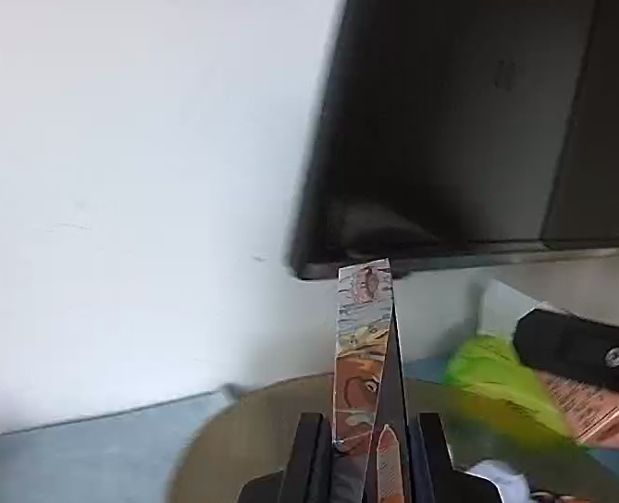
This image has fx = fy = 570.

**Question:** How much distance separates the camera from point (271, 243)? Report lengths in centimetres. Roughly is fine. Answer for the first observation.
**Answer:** Approx. 35 cm.

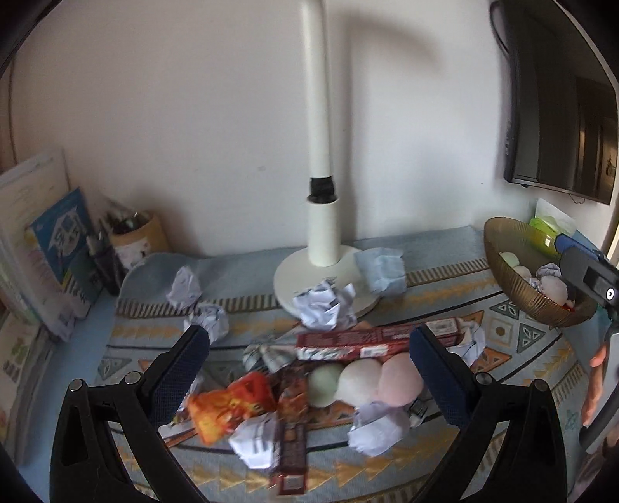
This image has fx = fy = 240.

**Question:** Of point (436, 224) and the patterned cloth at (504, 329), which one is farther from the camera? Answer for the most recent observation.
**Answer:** Point (436, 224).

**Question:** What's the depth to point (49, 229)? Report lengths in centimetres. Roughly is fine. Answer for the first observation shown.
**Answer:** Approx. 27 cm.

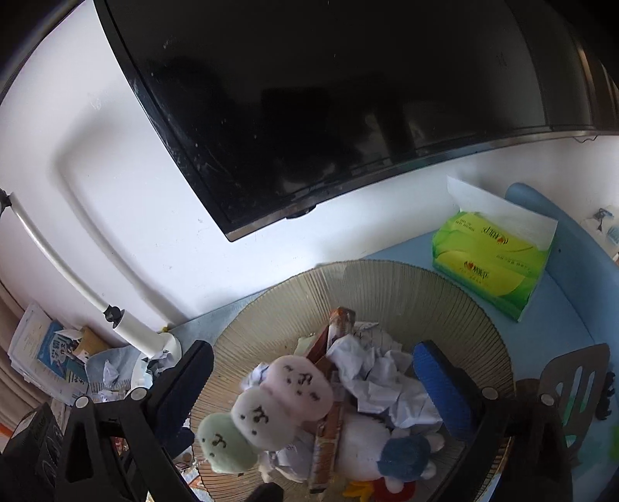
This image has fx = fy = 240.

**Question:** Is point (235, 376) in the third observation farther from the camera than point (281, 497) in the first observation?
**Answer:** Yes.

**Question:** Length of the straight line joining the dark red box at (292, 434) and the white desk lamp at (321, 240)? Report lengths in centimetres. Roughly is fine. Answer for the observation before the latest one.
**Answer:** Approx. 26 cm.

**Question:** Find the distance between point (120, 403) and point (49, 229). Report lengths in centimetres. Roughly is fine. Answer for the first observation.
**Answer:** Approx. 13 cm.

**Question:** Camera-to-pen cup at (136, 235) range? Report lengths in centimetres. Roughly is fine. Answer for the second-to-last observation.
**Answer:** Approx. 30 cm.

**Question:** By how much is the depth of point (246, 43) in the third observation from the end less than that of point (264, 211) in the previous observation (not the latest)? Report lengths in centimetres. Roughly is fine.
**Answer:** 11 cm.

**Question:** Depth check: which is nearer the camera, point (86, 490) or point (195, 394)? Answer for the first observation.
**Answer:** Point (86, 490).

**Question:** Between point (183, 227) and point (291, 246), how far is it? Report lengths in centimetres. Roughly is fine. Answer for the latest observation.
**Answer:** Approx. 16 cm.

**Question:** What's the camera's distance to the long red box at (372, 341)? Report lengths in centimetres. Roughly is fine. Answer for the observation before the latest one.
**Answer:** Approx. 20 cm.

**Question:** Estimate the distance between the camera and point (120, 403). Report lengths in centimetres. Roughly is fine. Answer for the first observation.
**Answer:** Approx. 34 cm.

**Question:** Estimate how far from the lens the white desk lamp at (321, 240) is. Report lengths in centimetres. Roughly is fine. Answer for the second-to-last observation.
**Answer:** Approx. 35 cm.

